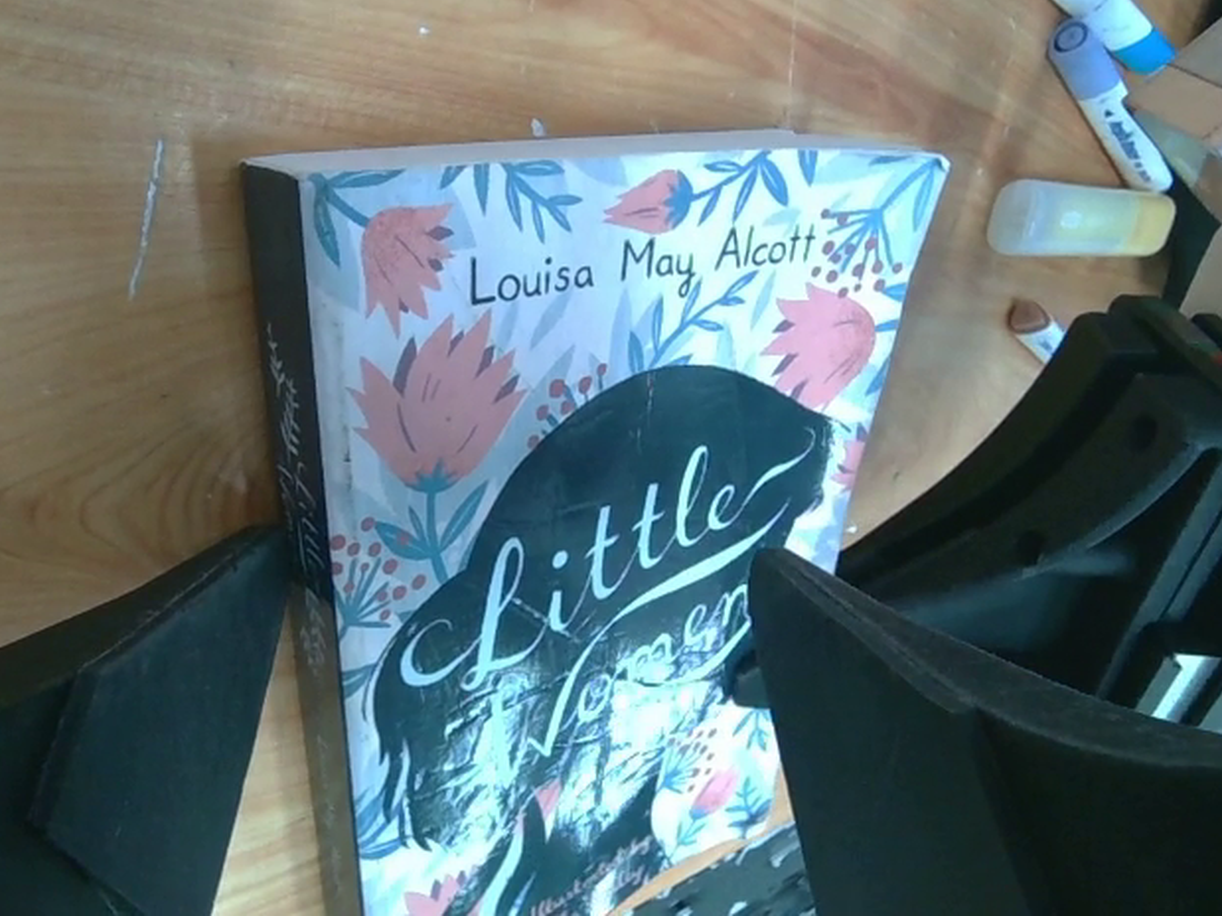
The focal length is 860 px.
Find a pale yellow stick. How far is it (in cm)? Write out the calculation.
Pixel: (1082, 218)
Edges: (1080, 255), (1081, 184)
Size in the image = √((1081 - 1080)² + (255 - 184)²) = 71 px
Real size ≈ 2.3 cm
Depth = focal length · real size / size in the image = 860 · 2.3 / 71 = 27.9 cm
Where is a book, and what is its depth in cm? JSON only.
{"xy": [585, 464], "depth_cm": 15.5}
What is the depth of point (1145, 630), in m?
0.177
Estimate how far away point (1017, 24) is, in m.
0.242
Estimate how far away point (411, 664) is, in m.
0.150
